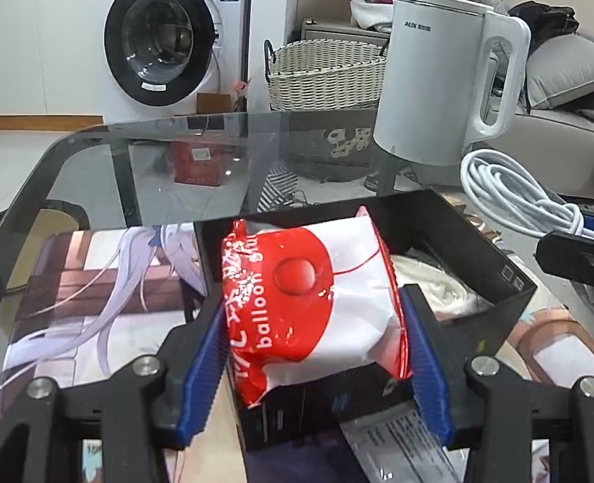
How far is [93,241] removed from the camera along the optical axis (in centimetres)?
31.2

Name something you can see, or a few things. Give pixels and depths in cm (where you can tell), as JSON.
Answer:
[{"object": "picture mat", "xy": [92, 296], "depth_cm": 26.4}, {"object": "plastic packet", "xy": [406, 469], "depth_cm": 17.4}, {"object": "open black box", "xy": [499, 277], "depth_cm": 21.7}, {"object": "glass table", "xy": [84, 178]}, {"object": "white kettle", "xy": [443, 79], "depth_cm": 41.2}]

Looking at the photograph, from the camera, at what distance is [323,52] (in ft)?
4.212

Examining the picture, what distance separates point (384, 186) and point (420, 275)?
8.28 inches

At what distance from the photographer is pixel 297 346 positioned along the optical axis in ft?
0.324

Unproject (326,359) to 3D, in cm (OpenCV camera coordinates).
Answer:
(0.8, 3.3, 10.0)

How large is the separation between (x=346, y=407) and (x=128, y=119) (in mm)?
1524

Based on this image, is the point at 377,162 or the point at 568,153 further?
the point at 568,153

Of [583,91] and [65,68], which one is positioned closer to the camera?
[583,91]

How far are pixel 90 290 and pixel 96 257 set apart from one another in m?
0.040

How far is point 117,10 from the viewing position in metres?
1.081

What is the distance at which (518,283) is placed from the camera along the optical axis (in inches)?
7.97

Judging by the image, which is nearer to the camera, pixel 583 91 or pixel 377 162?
pixel 377 162

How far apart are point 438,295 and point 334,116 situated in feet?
1.441

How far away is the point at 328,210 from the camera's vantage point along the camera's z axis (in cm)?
25.2

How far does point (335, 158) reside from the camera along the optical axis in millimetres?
491

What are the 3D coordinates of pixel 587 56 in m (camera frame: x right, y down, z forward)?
(1.109, -0.669, 0.998)

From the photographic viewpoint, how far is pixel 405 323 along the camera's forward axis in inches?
4.15
